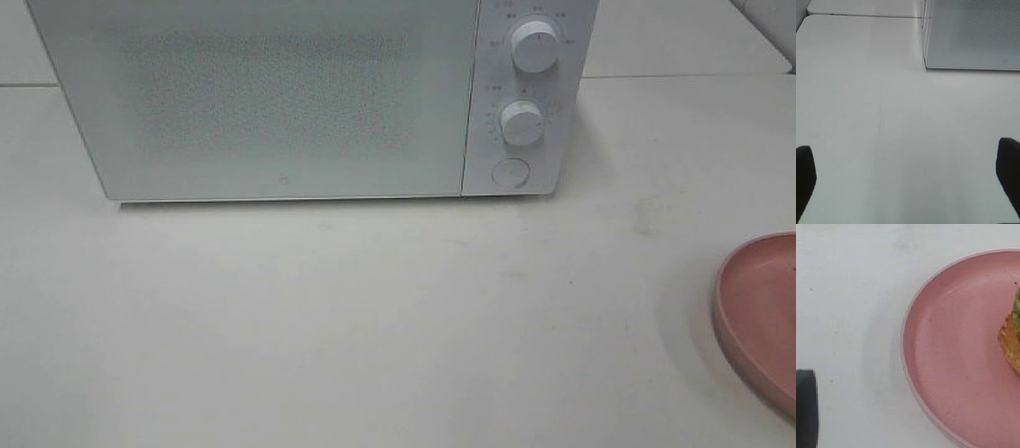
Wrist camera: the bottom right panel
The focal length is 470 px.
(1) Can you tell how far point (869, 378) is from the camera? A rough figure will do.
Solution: 41 centimeters
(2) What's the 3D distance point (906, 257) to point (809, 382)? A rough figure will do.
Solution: 39 centimeters
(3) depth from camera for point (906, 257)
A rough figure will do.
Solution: 49 centimeters
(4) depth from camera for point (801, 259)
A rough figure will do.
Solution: 50 centimeters
